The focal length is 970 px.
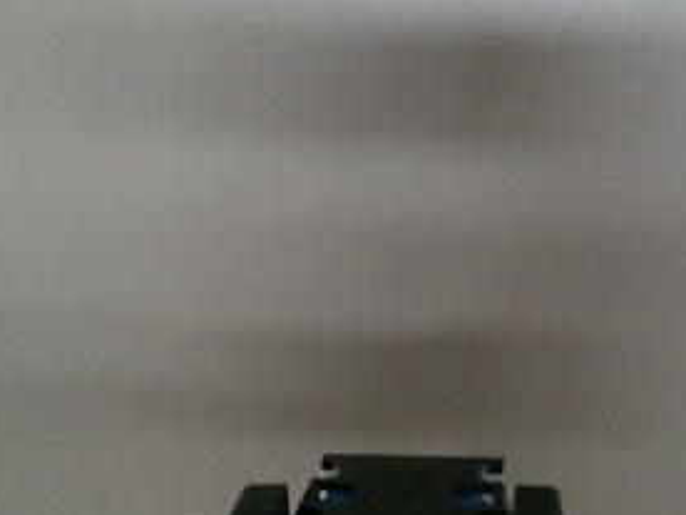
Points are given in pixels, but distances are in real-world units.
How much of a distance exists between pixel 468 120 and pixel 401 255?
0.04 m

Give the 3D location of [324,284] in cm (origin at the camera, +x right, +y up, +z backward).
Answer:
(-0.4, -0.7, -26.6)

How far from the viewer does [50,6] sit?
10.22 inches

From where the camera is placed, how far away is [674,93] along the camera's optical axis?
237 millimetres

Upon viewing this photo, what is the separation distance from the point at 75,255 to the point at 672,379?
0.17 metres

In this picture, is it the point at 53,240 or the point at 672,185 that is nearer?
the point at 672,185

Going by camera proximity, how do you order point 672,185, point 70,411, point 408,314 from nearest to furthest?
point 672,185
point 408,314
point 70,411

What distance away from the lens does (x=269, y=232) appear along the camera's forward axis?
0.869 feet

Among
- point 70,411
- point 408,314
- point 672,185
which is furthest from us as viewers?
point 70,411

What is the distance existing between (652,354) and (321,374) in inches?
3.58

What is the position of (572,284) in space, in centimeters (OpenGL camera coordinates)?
(6.2, -0.7, -25.4)

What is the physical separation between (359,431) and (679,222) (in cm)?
10.6

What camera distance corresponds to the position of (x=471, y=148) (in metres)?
0.25

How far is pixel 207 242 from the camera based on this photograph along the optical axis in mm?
269

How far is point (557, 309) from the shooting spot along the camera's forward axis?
0.841 ft

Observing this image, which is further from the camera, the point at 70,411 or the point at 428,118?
the point at 70,411

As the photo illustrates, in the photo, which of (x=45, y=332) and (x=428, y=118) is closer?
(x=428, y=118)

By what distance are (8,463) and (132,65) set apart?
0.402ft

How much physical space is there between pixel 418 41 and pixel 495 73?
0.02m

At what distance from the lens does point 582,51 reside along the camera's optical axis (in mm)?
238

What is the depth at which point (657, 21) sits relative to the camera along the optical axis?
233 millimetres

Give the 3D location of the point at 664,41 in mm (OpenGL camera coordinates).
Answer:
(82, 55, -234)

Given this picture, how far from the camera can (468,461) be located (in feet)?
0.55
